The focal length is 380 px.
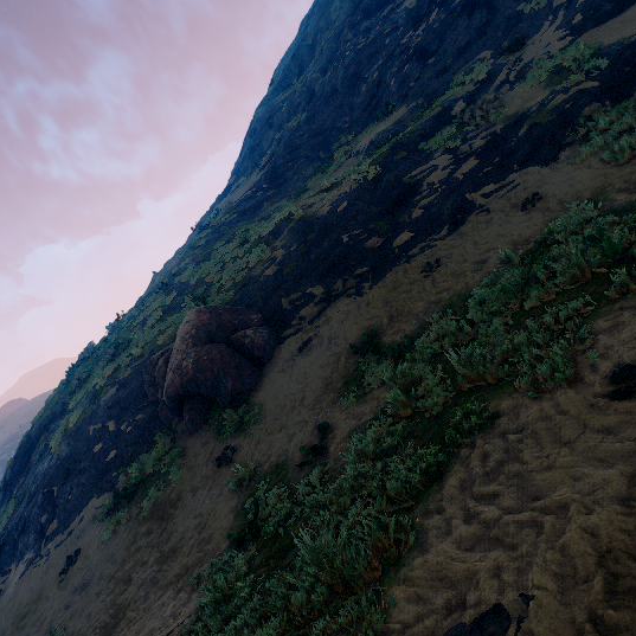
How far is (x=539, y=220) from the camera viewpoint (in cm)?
778

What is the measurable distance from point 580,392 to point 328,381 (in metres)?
5.76

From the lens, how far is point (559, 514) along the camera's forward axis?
8.10 feet

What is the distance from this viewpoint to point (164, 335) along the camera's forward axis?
1689cm

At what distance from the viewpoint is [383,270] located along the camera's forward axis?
11.0 meters

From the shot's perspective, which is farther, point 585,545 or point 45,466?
point 45,466

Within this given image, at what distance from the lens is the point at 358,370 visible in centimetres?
816

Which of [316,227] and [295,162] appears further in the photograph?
[295,162]

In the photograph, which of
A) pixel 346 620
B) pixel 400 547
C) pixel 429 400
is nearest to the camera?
pixel 346 620

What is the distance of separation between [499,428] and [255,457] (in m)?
5.87

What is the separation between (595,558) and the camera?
203cm

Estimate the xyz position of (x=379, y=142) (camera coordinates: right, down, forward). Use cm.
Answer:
(288, -814, 1709)

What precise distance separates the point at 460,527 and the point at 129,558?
350 inches

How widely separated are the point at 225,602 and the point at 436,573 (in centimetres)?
268

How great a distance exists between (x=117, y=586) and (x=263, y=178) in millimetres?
24509

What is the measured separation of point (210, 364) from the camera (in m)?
11.3

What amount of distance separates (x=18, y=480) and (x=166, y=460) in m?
14.6

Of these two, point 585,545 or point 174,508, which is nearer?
point 585,545

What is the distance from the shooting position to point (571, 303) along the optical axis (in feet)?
15.6

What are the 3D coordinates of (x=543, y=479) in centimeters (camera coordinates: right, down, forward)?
(171, 121, 283)

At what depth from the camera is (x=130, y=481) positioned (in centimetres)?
1216

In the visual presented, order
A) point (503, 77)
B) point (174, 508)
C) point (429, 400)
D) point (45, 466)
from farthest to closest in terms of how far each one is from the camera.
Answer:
point (45, 466) → point (503, 77) → point (174, 508) → point (429, 400)

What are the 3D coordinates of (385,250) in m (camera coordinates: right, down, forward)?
(2.09, -2.09, 11.44)
